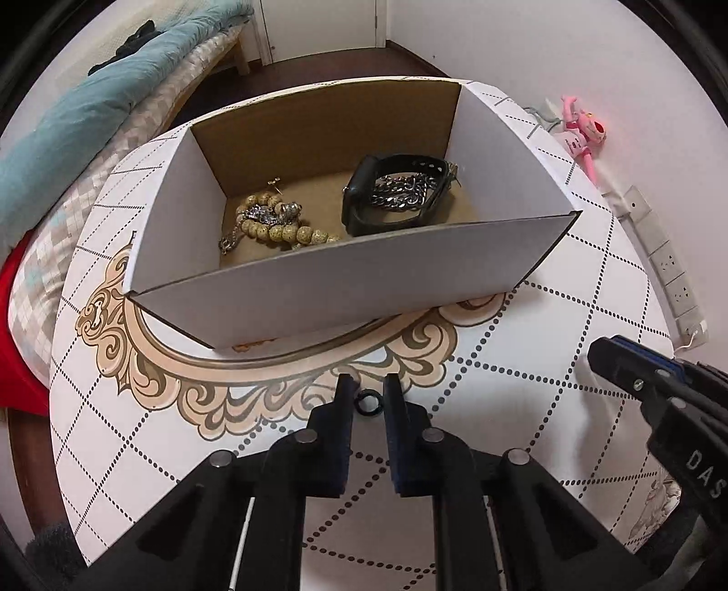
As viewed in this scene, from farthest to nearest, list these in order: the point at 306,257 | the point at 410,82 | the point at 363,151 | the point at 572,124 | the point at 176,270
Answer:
the point at 572,124 → the point at 363,151 → the point at 410,82 → the point at 176,270 → the point at 306,257

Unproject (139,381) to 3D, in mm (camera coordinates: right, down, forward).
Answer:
(-142, 46, 127)

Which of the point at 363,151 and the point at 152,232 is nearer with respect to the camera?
the point at 152,232

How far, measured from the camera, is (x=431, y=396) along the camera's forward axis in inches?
4.98

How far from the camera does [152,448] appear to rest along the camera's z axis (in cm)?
11.2

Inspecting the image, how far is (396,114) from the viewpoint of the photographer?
0.476ft

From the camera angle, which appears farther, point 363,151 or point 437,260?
point 363,151

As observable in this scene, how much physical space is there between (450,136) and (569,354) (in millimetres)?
164

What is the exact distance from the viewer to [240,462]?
6.3 cm

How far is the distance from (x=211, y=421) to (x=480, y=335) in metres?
0.15

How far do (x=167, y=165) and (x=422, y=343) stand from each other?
158 millimetres

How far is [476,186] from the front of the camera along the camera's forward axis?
15.6 cm

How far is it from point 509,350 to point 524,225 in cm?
7.4

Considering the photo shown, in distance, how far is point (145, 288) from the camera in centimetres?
8.0

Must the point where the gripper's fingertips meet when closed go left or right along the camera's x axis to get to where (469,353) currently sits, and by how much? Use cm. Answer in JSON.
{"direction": "right", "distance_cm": 5.3}

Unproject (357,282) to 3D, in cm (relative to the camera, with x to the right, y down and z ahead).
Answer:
(-0.3, -0.9, 10.1)

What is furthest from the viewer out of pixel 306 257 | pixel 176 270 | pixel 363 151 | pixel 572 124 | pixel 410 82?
pixel 572 124

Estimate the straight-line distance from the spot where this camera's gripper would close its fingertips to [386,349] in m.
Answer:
0.02

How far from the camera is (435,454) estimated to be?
0.07 m

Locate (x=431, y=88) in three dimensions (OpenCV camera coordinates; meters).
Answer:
(0.040, -0.136, 0.129)

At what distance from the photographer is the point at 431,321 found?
0.14 m

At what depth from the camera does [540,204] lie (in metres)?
0.10

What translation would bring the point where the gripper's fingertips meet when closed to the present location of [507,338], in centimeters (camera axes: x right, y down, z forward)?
(7.6, -1.8, 0.6)

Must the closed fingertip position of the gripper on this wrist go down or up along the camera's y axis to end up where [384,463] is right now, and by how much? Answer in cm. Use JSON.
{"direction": "down", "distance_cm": 3.7}

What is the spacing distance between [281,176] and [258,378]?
5.24 inches

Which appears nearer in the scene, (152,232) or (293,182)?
(152,232)

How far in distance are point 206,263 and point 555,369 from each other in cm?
20.5
